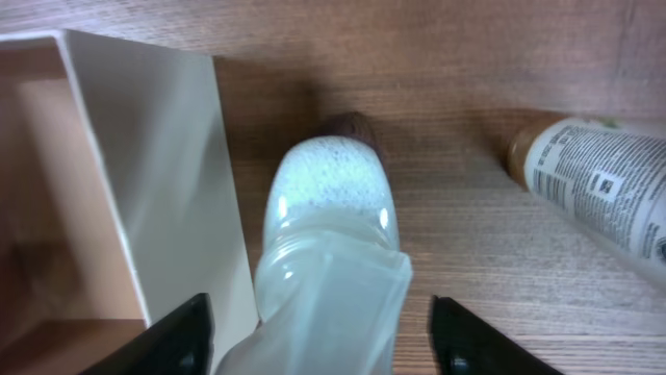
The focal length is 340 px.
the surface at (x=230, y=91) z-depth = 20.3 centimetres
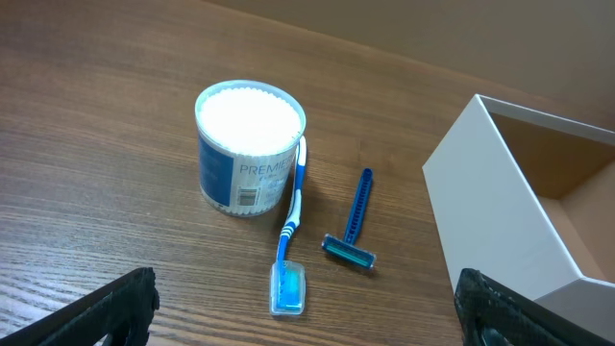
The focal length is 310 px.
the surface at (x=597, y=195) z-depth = 34.0 centimetres
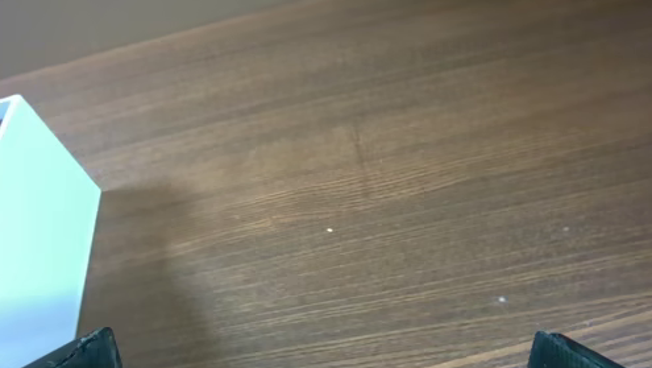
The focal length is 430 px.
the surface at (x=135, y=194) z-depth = 36.8 centimetres
